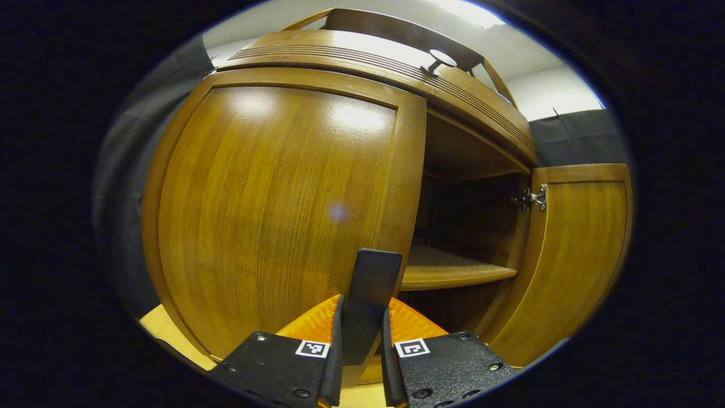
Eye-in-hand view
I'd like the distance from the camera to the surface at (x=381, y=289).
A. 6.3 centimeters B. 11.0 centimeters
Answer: B. 11.0 centimeters
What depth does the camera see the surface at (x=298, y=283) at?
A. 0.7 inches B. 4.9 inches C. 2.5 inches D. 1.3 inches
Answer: B. 4.9 inches
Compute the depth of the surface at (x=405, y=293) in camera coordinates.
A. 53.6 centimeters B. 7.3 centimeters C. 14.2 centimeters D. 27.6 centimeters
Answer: A. 53.6 centimeters
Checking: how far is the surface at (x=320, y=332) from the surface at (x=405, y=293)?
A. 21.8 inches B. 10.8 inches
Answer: A. 21.8 inches
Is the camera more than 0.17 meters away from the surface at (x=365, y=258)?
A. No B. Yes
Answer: A. No
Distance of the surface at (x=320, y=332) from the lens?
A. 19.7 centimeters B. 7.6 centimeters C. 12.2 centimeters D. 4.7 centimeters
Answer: B. 7.6 centimeters
